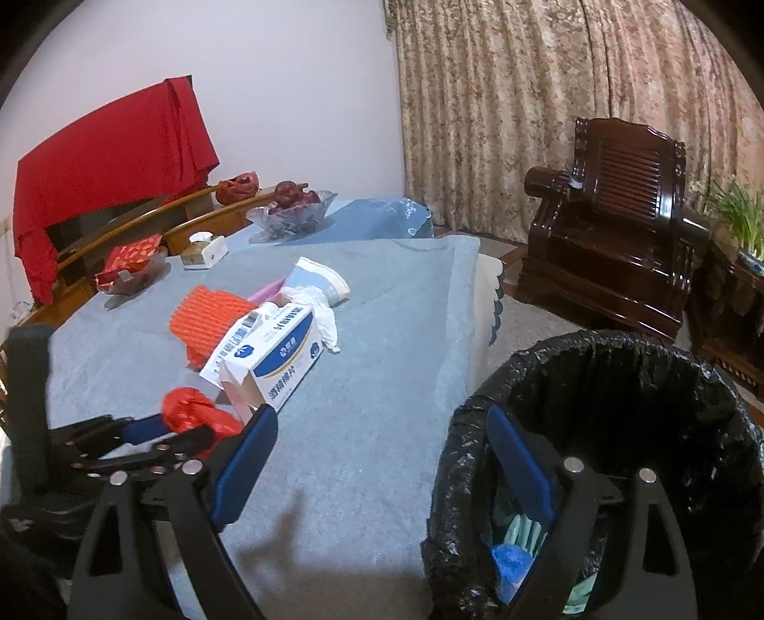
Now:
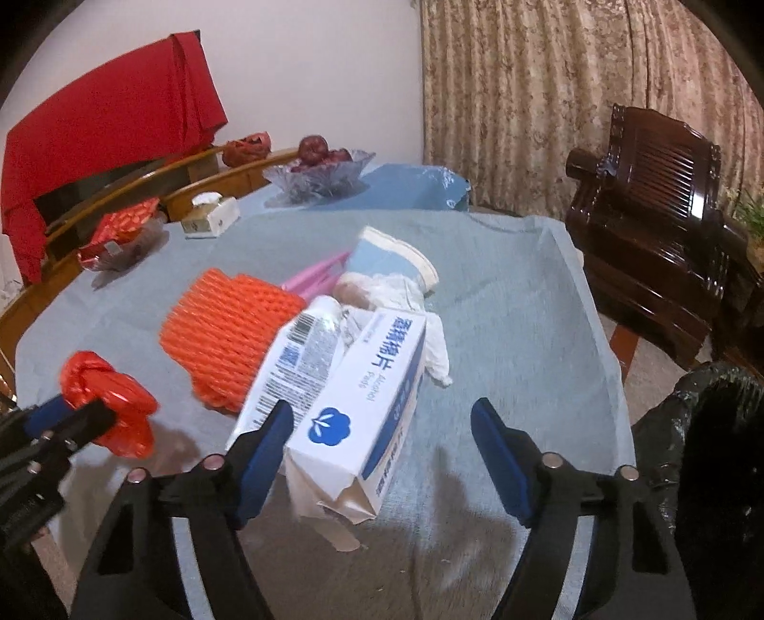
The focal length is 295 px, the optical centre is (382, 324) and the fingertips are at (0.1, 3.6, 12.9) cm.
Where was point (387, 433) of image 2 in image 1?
[275, 360]
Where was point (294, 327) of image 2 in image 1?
[246, 318]
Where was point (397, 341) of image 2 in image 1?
[291, 317]
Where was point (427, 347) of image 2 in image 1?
[322, 327]
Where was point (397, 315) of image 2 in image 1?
[297, 306]
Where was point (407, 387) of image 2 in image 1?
[294, 342]
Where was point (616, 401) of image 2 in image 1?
[447, 353]
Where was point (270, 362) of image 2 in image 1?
[229, 335]
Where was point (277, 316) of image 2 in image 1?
[238, 313]
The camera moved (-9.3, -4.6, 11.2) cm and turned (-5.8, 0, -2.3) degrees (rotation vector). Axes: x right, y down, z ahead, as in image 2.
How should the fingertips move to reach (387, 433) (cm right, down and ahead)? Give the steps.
Match in image 1: (275, 360)
Lens distortion: too large to triangulate
Depth ≈ 12.2 cm
Right of the camera ≈ 0.2 cm
Down from the camera ≈ 4.8 cm
From the fingertips = (right, down, depth) − fingertips = (0.2, 4.8, 12.2) − (0.1, 3.6, 12.9) = (0.1, 1.2, -0.7) cm
Between the fingers? yes
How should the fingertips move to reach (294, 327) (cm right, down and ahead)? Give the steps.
Match in image 1: (246, 318)
Lens distortion: too large to triangulate
Depth ≈ 18.8 cm
Right of the camera ≈ -5.8 cm
Down from the camera ≈ 0.2 cm
From the fingertips = (right, down, depth) − fingertips = (-5.8, 0.2, 18.8) − (0.1, 3.6, 12.9) = (-5.9, -3.4, 5.9) cm
Between the fingers? no
